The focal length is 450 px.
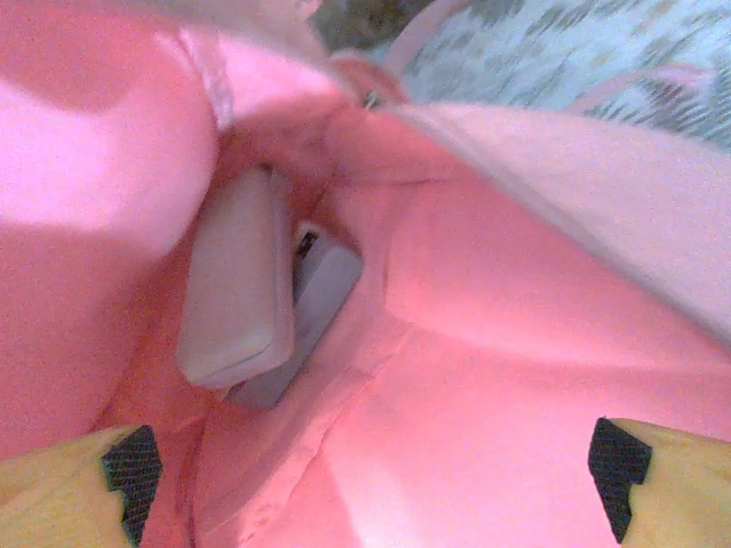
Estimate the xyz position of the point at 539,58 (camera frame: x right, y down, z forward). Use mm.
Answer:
(126, -158, 325)

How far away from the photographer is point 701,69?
0.815 ft

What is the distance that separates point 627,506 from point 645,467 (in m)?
0.011

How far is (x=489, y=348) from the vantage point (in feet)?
0.726

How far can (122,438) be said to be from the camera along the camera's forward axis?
0.083 metres

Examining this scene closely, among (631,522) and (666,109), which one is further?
(666,109)

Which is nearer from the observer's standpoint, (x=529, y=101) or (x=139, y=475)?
(x=139, y=475)

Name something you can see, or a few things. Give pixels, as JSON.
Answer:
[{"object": "flat pale slab", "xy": [234, 280]}]

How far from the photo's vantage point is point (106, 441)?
0.267 feet

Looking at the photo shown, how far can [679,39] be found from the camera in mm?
262

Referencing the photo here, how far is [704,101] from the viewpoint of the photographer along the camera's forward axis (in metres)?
0.242

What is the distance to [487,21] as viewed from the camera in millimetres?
376

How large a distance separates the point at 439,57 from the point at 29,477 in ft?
1.371

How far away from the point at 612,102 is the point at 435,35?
20.1cm

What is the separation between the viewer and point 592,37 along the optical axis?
0.302 m

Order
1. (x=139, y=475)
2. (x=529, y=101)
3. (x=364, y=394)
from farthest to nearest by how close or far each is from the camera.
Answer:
(x=529, y=101)
(x=364, y=394)
(x=139, y=475)

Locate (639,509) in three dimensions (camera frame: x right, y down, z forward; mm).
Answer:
(48, 42, 79)
